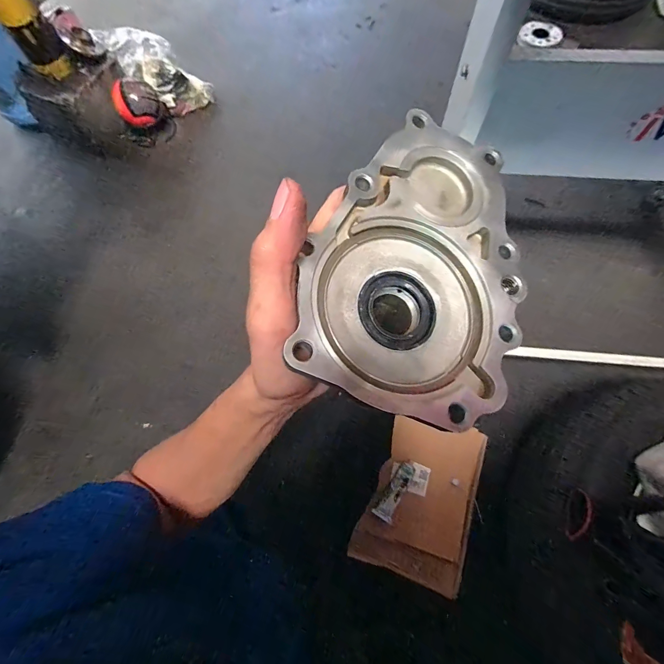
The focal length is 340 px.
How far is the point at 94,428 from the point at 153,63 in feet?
3.919

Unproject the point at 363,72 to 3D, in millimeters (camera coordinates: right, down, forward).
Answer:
(123, -1012, 1324)

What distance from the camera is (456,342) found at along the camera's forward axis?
0.184 m

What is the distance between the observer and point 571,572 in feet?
1.779

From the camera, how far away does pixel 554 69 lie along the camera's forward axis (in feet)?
2.281

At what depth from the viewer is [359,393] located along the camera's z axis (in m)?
0.156

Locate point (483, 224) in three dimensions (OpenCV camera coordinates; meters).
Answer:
(0.089, -0.063, 0.199)

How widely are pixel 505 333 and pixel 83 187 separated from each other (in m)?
1.474

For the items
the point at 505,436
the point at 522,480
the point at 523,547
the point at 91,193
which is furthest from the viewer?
the point at 91,193

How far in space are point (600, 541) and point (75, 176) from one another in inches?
66.64

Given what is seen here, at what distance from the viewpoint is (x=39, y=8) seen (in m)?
0.947

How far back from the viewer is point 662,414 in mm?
611

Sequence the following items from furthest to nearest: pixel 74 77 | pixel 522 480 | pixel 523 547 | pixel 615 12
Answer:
pixel 615 12 → pixel 74 77 → pixel 522 480 → pixel 523 547

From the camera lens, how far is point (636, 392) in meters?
0.650

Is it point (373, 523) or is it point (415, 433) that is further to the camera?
point (415, 433)

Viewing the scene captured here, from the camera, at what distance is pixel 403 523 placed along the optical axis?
0.688m

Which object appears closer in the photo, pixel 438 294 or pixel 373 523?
pixel 438 294

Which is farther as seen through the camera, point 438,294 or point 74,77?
point 74,77

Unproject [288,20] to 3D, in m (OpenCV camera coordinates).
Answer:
(-0.191, -1.357, 1.481)

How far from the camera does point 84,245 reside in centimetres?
104.5

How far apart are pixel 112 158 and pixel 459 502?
4.865 feet

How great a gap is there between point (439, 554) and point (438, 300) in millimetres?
688

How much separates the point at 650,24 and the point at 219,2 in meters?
1.832
